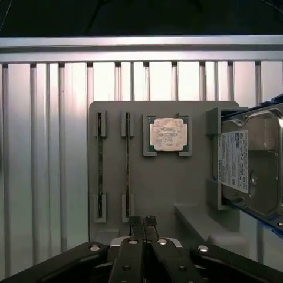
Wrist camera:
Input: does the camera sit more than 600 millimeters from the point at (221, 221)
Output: no
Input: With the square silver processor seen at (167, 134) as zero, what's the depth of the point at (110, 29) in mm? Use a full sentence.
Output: In this image, the point at (110, 29) is behind the square silver processor seen at (167, 134) by roughly 809 millimeters.
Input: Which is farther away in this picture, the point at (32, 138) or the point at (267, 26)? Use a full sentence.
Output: Comparing the point at (267, 26) and the point at (32, 138), the more distant object is the point at (267, 26).
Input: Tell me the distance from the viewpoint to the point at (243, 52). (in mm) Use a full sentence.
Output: The camera is separated from the point at (243, 52) by 342 millimeters.
